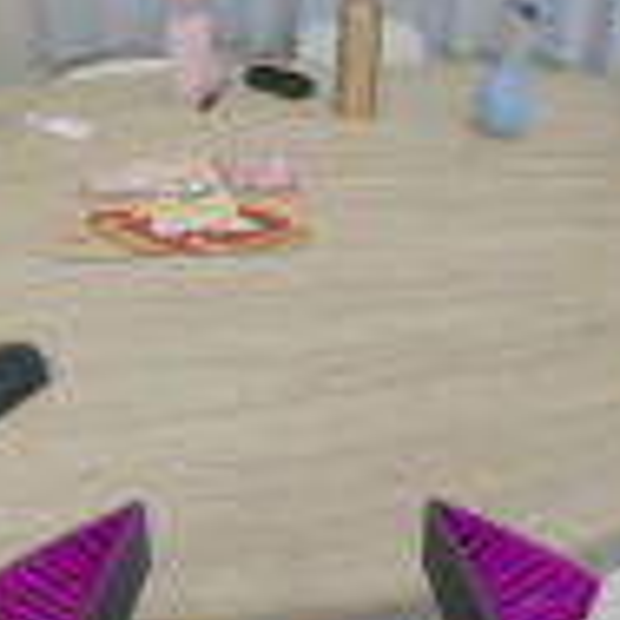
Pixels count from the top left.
- farther one between the spot at pixel (49, 135) and the spot at pixel (82, 181): the spot at pixel (49, 135)
- the spot at pixel (352, 220) depth: 61.0 cm
- range the spot at pixel (392, 451) to the spot at pixel (49, 135): 68.4 cm
- viewer distance to the spot at pixel (392, 451): 38.2 cm
- depth reading for the spot at pixel (570, 135): 88.1 cm
- the spot at pixel (570, 135) / the spot at pixel (161, 530) distance: 88.3 cm
- direct distance the spot at pixel (23, 293)–the spot at pixel (352, 220): 34.3 cm
- the spot at pixel (23, 293) depth value: 48.5 cm
